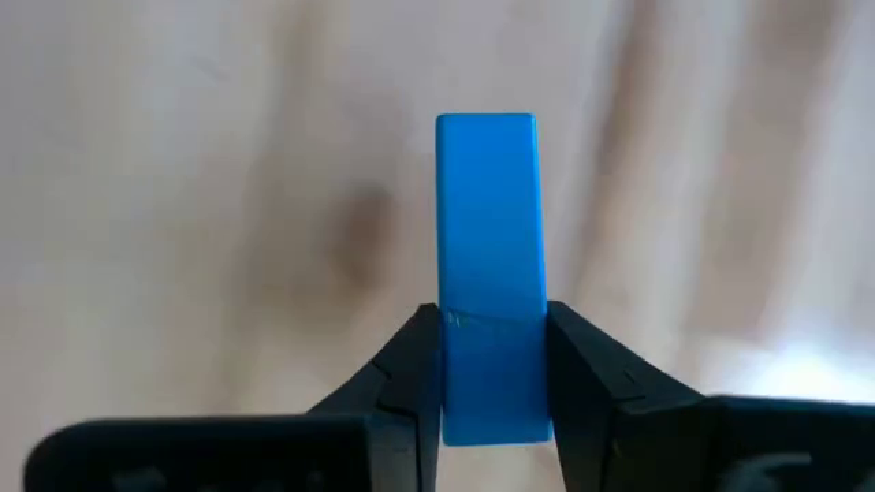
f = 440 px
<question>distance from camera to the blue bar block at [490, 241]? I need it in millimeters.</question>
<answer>95 millimeters</answer>
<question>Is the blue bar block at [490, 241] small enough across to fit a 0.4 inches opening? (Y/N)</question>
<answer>N</answer>
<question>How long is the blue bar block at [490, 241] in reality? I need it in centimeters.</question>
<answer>6.9 centimeters</answer>
